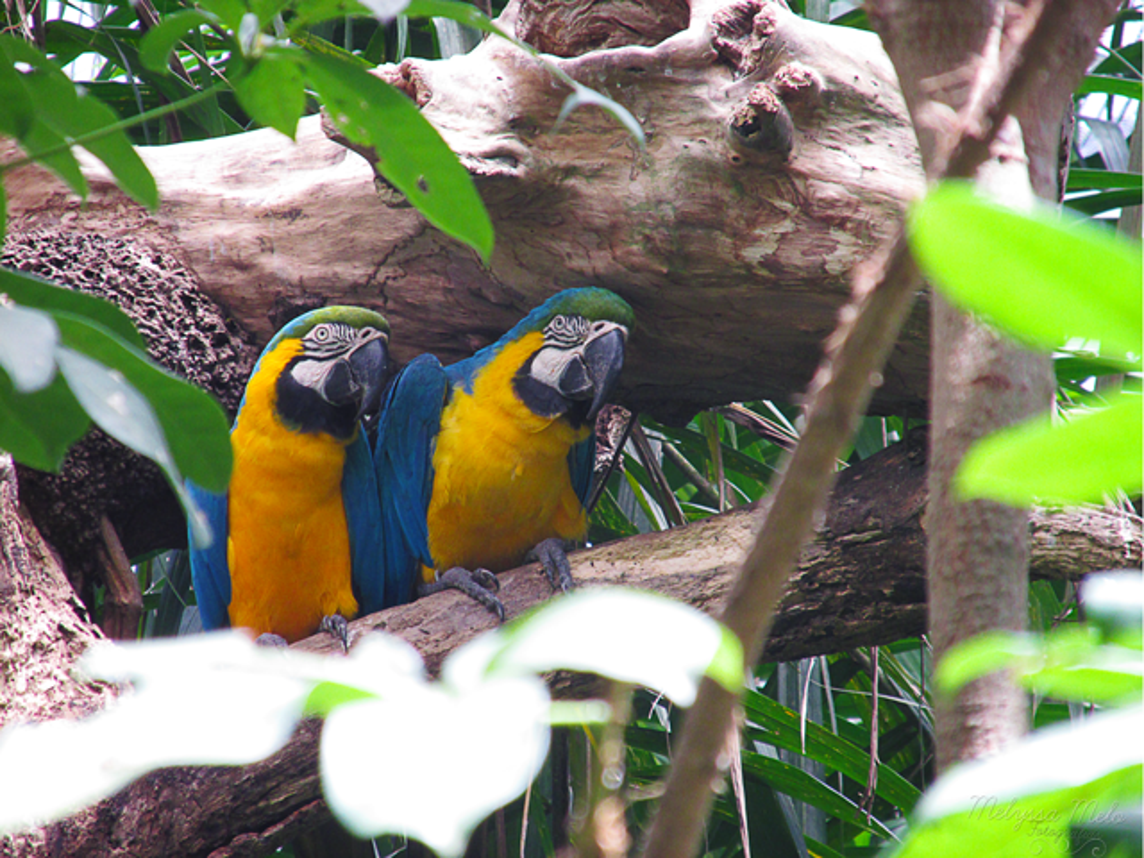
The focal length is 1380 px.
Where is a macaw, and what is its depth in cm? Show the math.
Location: (299, 488)
Endpoints: (267, 642), (335, 306)
Apparent size = √((335 − 267)² + (642 − 306)²) = 343 px
True size ≈ 39.1 cm
Depth = focal length × true size / apparent size = 1380 × 39.1 / 343 = 157.3 cm
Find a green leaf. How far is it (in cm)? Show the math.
Location: (610, 646)
Endpoints: (460, 649), (739, 646)
Apparent size = √((739 − 460)² + (649 − 646)²) = 279 px
True size ≈ 12.5 cm
Depth = focal length × true size / apparent size = 1380 × 12.5 / 279 = 61.8 cm
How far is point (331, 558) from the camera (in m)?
1.599
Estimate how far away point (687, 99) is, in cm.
143.0
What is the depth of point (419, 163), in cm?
83.3
